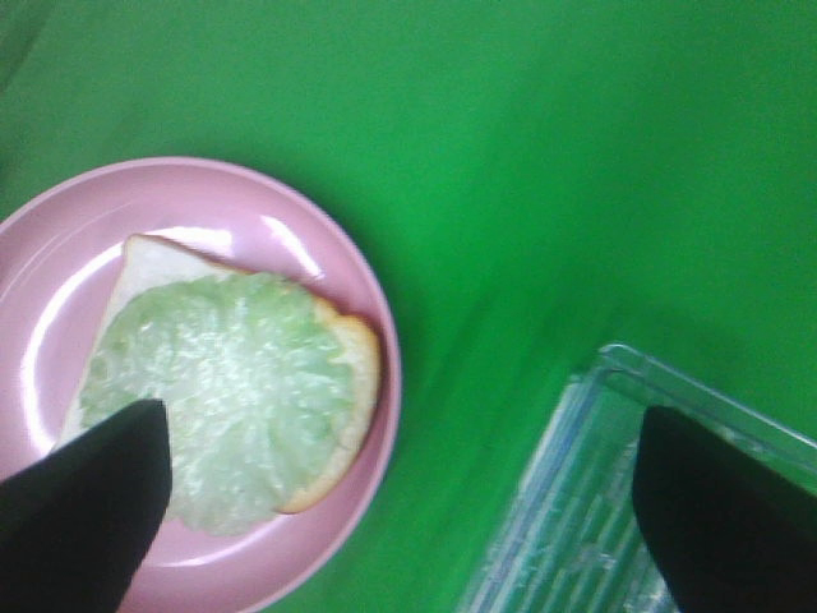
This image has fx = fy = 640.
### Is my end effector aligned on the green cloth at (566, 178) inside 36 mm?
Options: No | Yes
No

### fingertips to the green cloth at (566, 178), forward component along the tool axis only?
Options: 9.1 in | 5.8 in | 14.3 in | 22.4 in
9.1 in

